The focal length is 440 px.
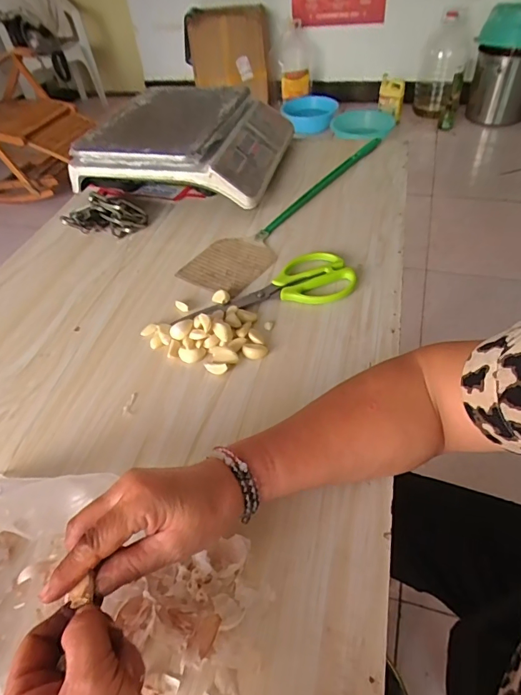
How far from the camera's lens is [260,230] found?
0.690 m

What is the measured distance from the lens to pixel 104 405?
0.477 metres

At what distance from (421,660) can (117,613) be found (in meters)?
0.808

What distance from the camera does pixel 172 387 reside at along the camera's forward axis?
0.487 metres

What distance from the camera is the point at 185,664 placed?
1.018 feet

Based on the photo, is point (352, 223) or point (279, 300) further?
point (352, 223)

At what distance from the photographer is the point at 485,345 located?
352 millimetres

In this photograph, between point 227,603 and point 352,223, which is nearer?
point 227,603

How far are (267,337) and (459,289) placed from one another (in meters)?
1.315

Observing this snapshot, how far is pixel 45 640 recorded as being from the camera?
0.260 meters

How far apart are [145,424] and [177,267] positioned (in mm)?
280

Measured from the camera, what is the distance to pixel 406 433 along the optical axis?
36.7 centimetres

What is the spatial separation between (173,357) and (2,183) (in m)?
2.304

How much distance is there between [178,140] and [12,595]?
0.674 metres

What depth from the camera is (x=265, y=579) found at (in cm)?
34.2

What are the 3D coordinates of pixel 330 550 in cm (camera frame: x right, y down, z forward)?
(5.7, 16.6, 36.0)

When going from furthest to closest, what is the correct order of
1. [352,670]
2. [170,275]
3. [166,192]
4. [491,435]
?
[166,192]
[170,275]
[491,435]
[352,670]

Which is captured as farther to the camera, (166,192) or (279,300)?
(166,192)

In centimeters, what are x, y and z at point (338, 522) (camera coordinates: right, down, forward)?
(6.6, 14.8, 37.4)

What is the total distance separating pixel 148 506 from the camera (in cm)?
28.0

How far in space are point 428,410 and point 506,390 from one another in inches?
2.90

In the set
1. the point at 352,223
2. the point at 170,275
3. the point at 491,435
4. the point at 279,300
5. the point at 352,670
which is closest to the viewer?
the point at 352,670

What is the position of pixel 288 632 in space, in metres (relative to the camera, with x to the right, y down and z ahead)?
(0.021, 0.207, 0.320)
